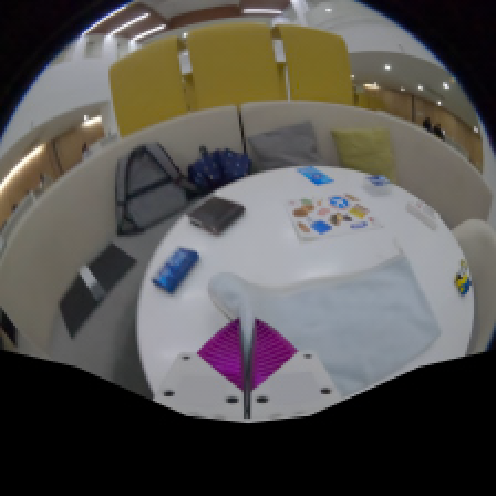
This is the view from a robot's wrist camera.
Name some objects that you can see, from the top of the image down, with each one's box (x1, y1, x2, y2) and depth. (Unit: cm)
gray pillow: [248, 122, 326, 170], 99.0 cm
yellow pillow: [332, 128, 396, 184], 89.5 cm
gray backpack: [115, 144, 197, 235], 89.7 cm
blue packet: [297, 166, 334, 186], 55.3 cm
white box: [363, 175, 392, 195], 44.3 cm
sticker sheet: [288, 193, 381, 239], 41.8 cm
black notebook: [188, 197, 246, 235], 43.4 cm
blue packet: [153, 248, 199, 292], 31.9 cm

